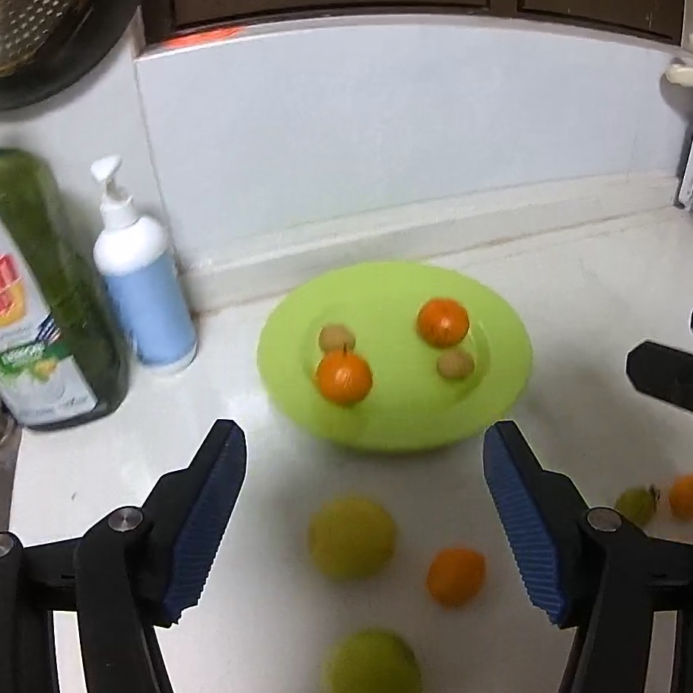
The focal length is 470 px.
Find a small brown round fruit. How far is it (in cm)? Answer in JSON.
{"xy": [456, 363], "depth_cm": 34.6}
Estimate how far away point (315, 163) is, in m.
0.415
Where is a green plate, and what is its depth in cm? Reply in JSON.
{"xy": [414, 408], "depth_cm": 33.8}
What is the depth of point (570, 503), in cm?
8.0
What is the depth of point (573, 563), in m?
0.065
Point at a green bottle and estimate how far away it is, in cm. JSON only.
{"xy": [25, 302], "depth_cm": 25.2}
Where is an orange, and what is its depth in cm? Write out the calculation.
Position in the image: (443, 322)
Edge pixels: (416, 323), (468, 323)
Size in pixels = 468 - 416 = 52 px
Physical size ≈ 4.3 cm
Distance = focal length * physical size / size in pixels = 470 * 4.3 / 52 = 38.9 cm
